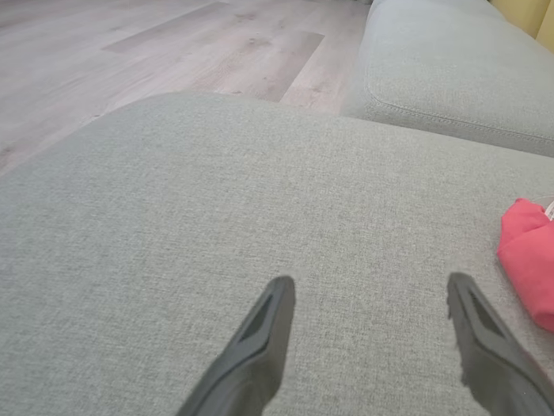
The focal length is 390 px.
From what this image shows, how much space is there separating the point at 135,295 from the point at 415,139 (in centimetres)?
29.9

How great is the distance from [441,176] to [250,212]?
0.165 m

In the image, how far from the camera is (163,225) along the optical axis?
26.0 centimetres

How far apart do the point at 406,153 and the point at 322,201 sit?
123 mm

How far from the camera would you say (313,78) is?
1671mm

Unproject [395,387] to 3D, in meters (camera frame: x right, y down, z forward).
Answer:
(0.053, 0.083, 0.165)

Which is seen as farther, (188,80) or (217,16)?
(217,16)

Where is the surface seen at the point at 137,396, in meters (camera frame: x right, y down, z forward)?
(-0.059, 0.080, 0.172)

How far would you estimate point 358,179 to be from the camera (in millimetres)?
306

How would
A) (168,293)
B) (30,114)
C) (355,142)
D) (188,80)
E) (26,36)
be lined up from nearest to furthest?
1. (168,293)
2. (355,142)
3. (30,114)
4. (188,80)
5. (26,36)

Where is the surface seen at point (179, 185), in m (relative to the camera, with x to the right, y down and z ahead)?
(-0.066, -0.015, 0.296)

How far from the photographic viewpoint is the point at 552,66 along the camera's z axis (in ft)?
2.647

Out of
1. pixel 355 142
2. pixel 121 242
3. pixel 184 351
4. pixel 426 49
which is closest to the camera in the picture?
pixel 184 351

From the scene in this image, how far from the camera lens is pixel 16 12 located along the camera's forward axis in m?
2.028

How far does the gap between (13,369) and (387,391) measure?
165mm

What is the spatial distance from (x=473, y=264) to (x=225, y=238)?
15.6cm

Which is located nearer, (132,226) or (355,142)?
(132,226)

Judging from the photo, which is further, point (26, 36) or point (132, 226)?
point (26, 36)

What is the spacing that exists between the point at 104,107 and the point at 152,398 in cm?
125.4

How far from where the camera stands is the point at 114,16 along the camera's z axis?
2132 millimetres

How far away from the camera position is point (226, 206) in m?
0.273

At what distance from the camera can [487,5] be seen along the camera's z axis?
1644 millimetres

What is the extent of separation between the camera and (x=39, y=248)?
0.248 metres
